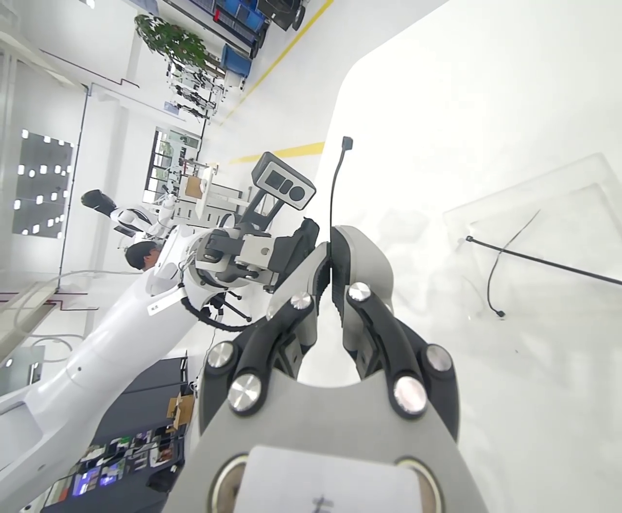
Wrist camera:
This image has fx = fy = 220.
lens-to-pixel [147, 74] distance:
184.3 inches
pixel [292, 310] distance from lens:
3.2 inches
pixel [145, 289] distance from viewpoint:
10.9 inches
